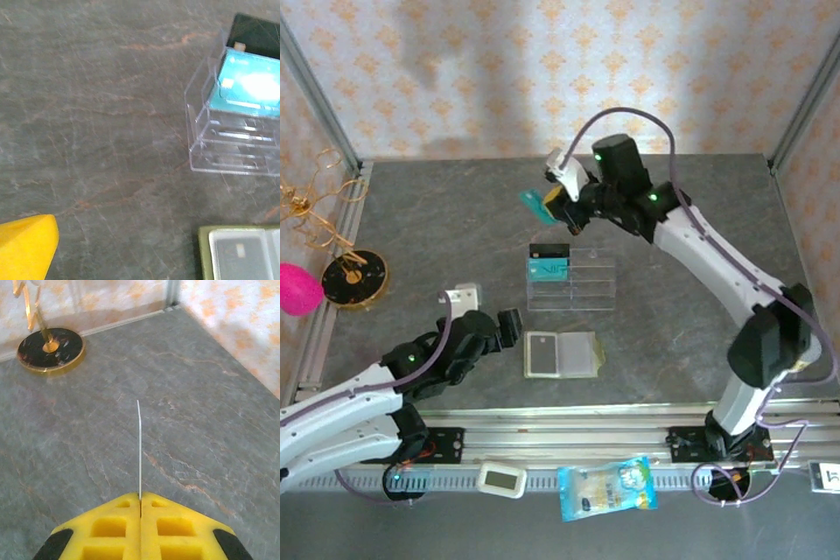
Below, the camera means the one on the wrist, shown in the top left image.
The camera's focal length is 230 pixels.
[request] Along the direction of approach, how far does the card holder at (x=245, y=143) lie ahead of the tips?
[reply] Close to 16 cm.
[request] For the card holder at (x=245, y=143), what's the left/right correction for the gripper?
[reply] 8 cm to the right or so.
